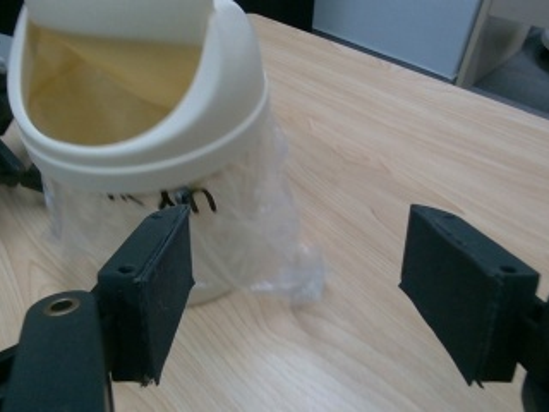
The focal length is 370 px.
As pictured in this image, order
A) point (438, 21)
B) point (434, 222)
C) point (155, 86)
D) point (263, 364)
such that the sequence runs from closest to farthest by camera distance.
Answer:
point (434, 222) → point (155, 86) → point (263, 364) → point (438, 21)

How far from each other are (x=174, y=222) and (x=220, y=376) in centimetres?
17.0

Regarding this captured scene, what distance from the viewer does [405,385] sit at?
0.221m

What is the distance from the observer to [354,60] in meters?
0.511

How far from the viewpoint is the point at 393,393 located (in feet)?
0.713

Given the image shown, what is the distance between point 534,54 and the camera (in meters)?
1.778

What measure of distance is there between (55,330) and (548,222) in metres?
0.356

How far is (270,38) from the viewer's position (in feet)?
1.879

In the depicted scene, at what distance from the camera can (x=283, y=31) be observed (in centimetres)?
58.7

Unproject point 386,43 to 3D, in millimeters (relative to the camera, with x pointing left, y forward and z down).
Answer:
(-484, 1614, -701)

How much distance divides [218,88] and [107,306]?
0.389 ft

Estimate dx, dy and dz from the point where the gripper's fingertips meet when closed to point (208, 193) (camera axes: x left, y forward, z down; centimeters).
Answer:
(3.9, 7.3, -1.3)

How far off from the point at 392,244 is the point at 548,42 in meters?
1.936

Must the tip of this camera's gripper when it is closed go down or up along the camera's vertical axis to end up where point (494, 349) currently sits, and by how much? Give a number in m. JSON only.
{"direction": "down", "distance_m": 0.021}

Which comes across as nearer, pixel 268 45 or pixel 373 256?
pixel 373 256

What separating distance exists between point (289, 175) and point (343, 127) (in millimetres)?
97

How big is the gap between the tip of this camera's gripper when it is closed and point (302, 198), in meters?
0.219

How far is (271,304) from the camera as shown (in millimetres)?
259

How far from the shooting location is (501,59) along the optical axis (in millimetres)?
1682

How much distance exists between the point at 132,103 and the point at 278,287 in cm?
16.2

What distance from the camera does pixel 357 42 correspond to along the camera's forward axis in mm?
1707

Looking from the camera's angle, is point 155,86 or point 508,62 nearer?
point 155,86

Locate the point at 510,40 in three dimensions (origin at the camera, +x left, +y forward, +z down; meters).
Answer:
(-1.030, 1.638, -0.724)

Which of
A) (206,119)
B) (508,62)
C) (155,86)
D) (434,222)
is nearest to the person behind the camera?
(434,222)

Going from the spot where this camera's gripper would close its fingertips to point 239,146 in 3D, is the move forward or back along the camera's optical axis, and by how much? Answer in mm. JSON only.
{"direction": "forward", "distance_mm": 70}

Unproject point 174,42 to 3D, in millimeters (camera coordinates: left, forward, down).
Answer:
(43, 157, -70)
